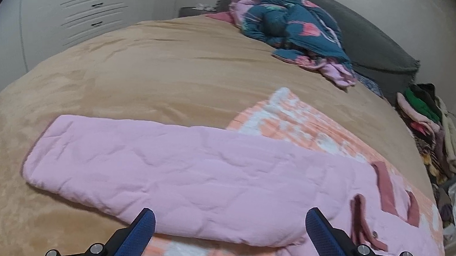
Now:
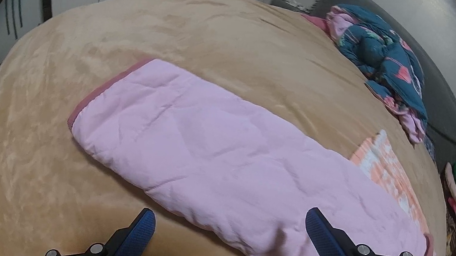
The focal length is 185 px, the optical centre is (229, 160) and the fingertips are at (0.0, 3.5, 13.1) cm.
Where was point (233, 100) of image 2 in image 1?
[105, 123]
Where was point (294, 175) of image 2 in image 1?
[142, 156]
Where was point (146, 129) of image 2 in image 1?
[56, 161]
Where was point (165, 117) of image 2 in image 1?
[65, 150]
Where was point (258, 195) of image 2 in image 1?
[110, 175]
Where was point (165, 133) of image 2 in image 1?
[65, 159]
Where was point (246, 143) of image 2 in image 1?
[107, 147]
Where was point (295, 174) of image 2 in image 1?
[143, 154]
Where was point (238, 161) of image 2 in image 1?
[100, 160]
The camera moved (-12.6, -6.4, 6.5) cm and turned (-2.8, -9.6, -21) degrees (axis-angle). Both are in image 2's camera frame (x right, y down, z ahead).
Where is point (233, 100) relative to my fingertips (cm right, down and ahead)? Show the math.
In image 1: (105, 123)
Lens distortion: too large to triangulate
Depth ≈ 20.0 cm
Right of the camera ≈ 0.4 cm
Down from the camera ≈ -6.7 cm
Offset = (right, down, depth) - fingertips = (0.4, -6.7, 20.0) - (0.0, 3.5, 13.1) = (0.4, -10.2, 6.9) cm
Between the fingers? no
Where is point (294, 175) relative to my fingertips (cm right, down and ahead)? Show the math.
In image 1: (142, 156)
Lens distortion: too large to triangulate
Depth ≈ 17.1 cm
Right of the camera ≈ 6.3 cm
Down from the camera ≈ 1.5 cm
Offset = (right, down, depth) - fingertips = (6.3, 1.5, 17.1) - (0.0, 3.5, 13.1) = (6.3, -2.0, 4.0) cm
Between the fingers? no
